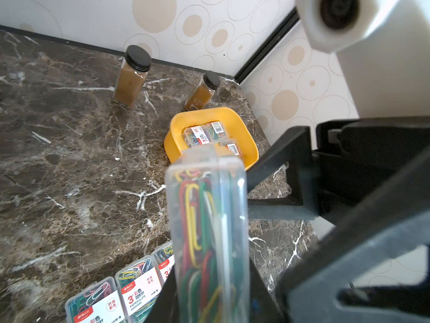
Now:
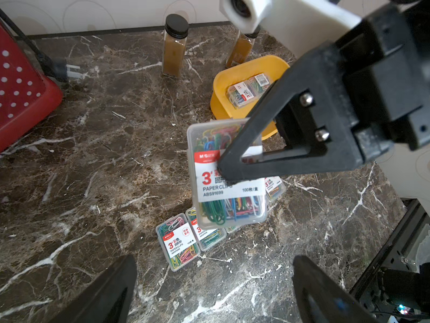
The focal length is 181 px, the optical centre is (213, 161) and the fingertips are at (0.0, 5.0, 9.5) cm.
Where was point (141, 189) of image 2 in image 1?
[53, 243]
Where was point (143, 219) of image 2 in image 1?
[47, 288]
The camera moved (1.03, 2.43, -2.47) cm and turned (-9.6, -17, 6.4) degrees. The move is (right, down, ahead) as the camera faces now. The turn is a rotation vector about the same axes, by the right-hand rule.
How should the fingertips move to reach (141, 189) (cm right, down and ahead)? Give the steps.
In image 1: (53, 243)
Lens distortion: small, but non-square pixels can throw off triangulation
Depth: about 31.8 cm
Right of the camera: about -12.7 cm
Down from the camera: about 4.7 cm
Offset = (right, down, depth) - fingertips = (-12.7, 4.7, 31.8) - (0.0, 5.0, 9.5) = (-12.7, -0.3, 22.3) cm
Between the fingers? no
